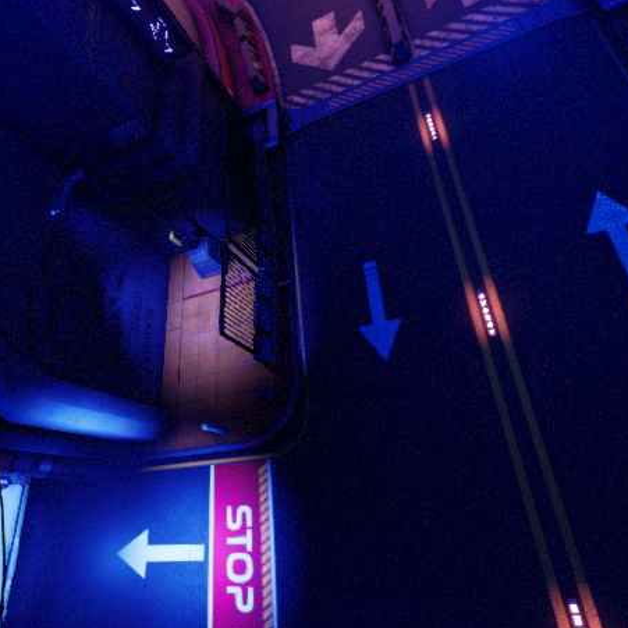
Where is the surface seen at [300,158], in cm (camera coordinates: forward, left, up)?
(1530, 53, 548)

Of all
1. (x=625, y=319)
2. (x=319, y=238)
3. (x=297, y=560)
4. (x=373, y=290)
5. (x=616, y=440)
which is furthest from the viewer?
(x=319, y=238)

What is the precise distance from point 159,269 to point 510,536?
40.0 ft

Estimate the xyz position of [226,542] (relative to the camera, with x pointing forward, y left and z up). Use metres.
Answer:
(11.56, 2.29, -5.79)

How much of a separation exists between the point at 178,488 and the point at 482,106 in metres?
14.0

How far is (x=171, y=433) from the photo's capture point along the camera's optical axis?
13058mm

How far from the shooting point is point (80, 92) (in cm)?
966

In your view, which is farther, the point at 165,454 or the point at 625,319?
the point at 165,454

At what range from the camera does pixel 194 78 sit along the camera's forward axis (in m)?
12.4

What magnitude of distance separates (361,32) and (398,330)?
38.9 feet

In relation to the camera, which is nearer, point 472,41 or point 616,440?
point 616,440

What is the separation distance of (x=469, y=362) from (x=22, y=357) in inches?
397

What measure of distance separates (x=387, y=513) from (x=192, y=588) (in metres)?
5.42

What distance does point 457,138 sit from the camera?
13219mm

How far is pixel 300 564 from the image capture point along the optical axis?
10765 mm

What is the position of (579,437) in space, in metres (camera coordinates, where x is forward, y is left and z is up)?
(9.74, -5.23, -2.43)

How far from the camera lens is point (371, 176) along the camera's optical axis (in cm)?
1389

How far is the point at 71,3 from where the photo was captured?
901cm

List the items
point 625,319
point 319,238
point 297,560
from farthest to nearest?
point 319,238 → point 297,560 → point 625,319

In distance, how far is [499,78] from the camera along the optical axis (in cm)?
1341

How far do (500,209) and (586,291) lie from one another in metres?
2.87

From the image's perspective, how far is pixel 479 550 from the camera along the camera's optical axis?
31.7ft

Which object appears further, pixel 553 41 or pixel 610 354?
pixel 553 41
